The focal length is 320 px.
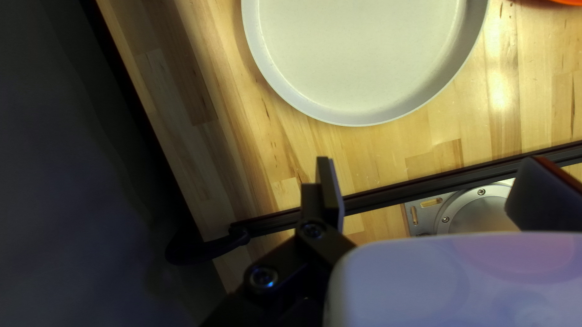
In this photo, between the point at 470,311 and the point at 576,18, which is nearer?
the point at 470,311

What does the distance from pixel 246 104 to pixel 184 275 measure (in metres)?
0.28

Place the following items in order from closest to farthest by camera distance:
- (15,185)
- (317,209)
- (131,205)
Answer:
1. (317,209)
2. (15,185)
3. (131,205)

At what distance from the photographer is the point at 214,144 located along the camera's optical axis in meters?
0.41

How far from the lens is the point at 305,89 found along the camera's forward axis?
374 mm

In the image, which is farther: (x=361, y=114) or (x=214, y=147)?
(x=214, y=147)

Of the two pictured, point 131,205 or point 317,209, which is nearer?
point 317,209

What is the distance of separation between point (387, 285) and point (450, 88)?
366 mm

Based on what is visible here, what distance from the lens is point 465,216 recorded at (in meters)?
0.40

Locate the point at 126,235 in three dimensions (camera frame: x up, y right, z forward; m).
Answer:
(-0.083, -0.213, 0.421)

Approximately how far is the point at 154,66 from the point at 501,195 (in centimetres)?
44.1

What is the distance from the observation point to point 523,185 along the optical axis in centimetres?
14.1

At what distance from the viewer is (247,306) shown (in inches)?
3.49

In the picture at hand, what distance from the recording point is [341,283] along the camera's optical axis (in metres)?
0.07

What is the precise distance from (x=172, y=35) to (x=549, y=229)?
37.6cm

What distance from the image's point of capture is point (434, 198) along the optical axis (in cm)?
42.2

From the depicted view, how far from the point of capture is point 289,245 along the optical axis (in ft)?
0.34

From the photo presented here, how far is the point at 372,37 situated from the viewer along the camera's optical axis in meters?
0.35

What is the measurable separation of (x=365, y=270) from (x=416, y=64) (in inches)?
13.66

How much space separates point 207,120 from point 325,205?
0.32 m

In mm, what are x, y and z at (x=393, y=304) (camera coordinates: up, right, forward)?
(-27, 21, 66)

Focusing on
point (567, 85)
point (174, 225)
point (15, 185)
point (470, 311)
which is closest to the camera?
point (470, 311)

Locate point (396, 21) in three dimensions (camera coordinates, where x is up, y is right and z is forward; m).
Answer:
(0.161, 0.114, 0.349)
